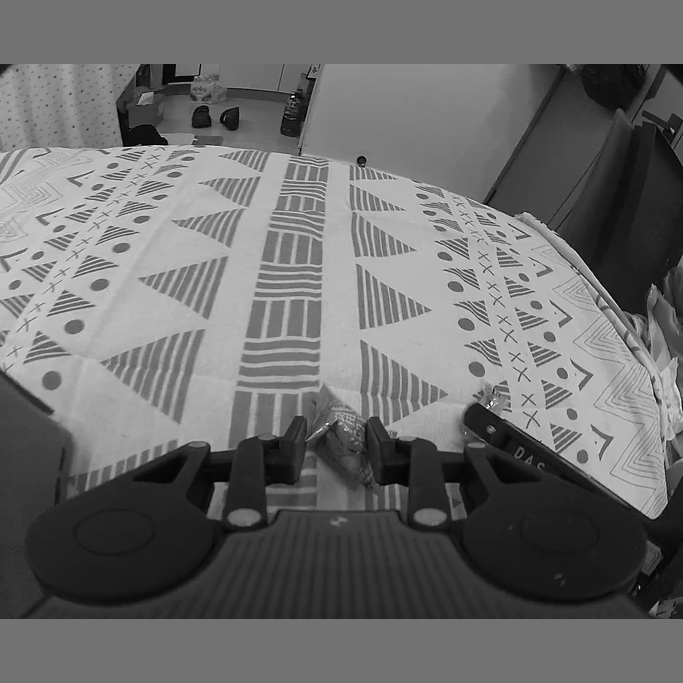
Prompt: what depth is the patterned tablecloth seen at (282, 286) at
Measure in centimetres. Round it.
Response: The patterned tablecloth seen at (282, 286) is at a depth of 25 cm.

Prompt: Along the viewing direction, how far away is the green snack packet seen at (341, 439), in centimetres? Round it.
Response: The green snack packet seen at (341, 439) is at a depth of 15 cm.

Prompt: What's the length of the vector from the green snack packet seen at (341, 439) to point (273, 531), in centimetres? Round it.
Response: The real-world distance between the green snack packet seen at (341, 439) and point (273, 531) is approximately 10 cm.

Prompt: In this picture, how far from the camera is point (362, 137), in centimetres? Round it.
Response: Point (362, 137) sits 116 cm from the camera.

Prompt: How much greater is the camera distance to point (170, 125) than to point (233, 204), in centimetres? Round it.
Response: Along the optical axis, point (170, 125) is offset behind point (233, 204) by 103 cm.

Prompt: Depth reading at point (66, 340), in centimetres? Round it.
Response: The picture puts point (66, 340) at a depth of 17 cm.

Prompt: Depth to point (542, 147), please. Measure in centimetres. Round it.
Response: From the lens, point (542, 147) is about 92 cm away.

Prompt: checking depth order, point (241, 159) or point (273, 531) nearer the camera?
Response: Of point (241, 159) and point (273, 531), nearest the camera position is point (273, 531).

